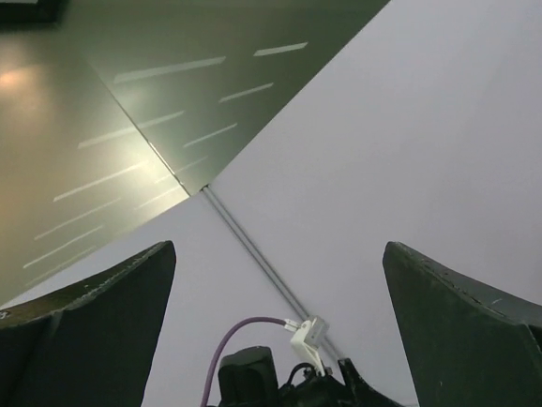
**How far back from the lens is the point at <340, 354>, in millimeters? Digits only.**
1206

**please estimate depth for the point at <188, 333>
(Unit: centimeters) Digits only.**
95.6

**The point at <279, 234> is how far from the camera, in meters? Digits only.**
1.128

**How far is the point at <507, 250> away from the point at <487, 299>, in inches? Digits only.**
34.0

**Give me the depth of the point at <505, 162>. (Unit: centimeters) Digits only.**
72.9

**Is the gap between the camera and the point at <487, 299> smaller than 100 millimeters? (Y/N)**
Y

